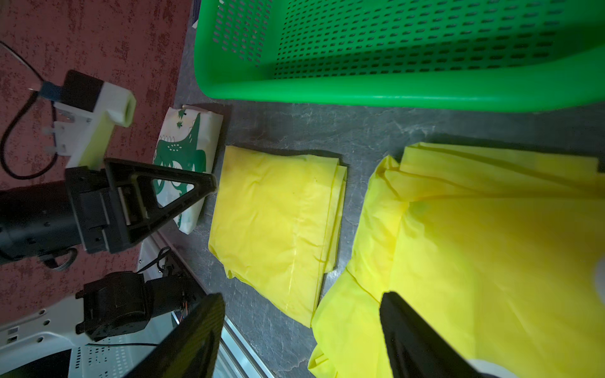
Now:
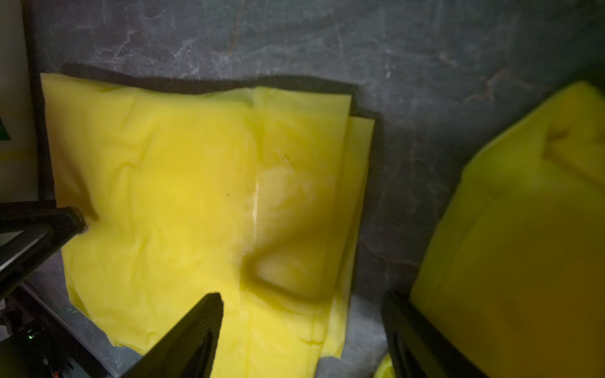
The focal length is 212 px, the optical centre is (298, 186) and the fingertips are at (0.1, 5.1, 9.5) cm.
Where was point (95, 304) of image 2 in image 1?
[222, 252]
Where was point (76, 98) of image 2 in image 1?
[241, 155]
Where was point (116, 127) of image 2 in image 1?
[254, 167]
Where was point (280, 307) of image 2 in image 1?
[309, 242]
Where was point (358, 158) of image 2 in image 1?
[339, 180]
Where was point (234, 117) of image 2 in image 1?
[299, 164]
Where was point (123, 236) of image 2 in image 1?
[246, 214]
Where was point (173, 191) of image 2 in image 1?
[271, 192]
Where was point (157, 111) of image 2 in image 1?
[271, 161]
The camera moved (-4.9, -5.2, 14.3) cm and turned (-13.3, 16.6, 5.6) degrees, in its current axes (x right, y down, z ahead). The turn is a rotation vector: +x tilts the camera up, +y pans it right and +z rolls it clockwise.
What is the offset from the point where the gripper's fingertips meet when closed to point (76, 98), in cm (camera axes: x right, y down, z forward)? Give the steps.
Match in image 1: (241, 155)
Lens distortion: small
Corrected for the turn = (241, 155) rotated by (13.3, -16.6, -5.6) degrees = (154, 104)
Shift in x = 154 - 76 = 78 px
Pixels from centre = 154 - 298 = -144 px
Depth = (focal length * move right - pixels from centre * move ahead) / shift = (212 * (-4.9) - (-144) * 14.3) / 78 = (-1038.8 - (-2059.2)) / 78 = 1020.4 / 78 = 13.1 cm
Right of the camera: about -13.8 cm
Down from the camera: about -5.1 cm
Offset = (right, down, depth) - fingertips = (-13.8, -5.1, 13.1) - (0.1, 5.1, 9.5) = (-13.9, -10.2, 3.6) cm
If I closed now, would that point be between the fingertips? no
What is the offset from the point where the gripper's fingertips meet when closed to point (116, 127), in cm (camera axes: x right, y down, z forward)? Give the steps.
Match in image 1: (254, 167)
Lens distortion: small
Corrected for the turn = (254, 167) rotated by (13.3, -16.6, -5.6) degrees = (175, 118)
Shift in x = 175 - 116 = 59 px
Pixels from centre = 175 - 298 = -123 px
Depth = (focal length * move right - pixels from centre * move ahead) / shift = (212 * (-4.9) - (-123) * 14.3) / 59 = (-1038.8 - (-1758.9)) / 59 = 720.1 / 59 = 12.2 cm
Right of the camera: about -10.5 cm
Down from the camera: about -3.2 cm
Offset = (right, down, depth) - fingertips = (-10.5, -3.2, 12.2) - (0.1, 5.1, 9.5) = (-10.6, -8.3, 2.7) cm
If I closed now, would that point be between the fingertips? no
